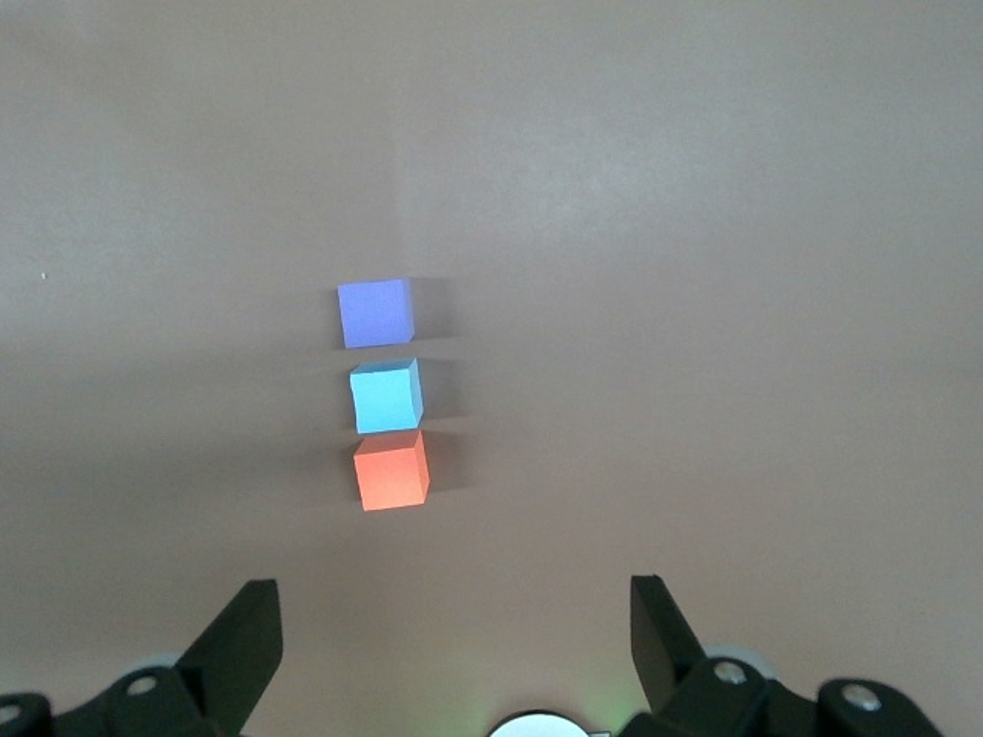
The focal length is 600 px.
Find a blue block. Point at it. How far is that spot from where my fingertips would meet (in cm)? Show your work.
Where the fingertips would meet: at (456, 587), depth ≈ 16.4 cm
Blue block: at (377, 307), depth ≈ 55.4 cm
Ahead = object depth - fingertip depth = 55.4 - 16.4 = 39.0 cm
Right of the fingertips ≈ -9.9 cm
Down from the fingertips ≈ -11.9 cm
Total distance = √(ahead² + right² + down²) = √(39.0² + (-9.9)² + (-11.9)²) = 42.0 cm
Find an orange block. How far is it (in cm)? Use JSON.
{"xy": [390, 459], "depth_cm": 58.8}
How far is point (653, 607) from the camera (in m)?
0.13
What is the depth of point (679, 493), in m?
0.67
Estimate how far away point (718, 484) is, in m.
0.66
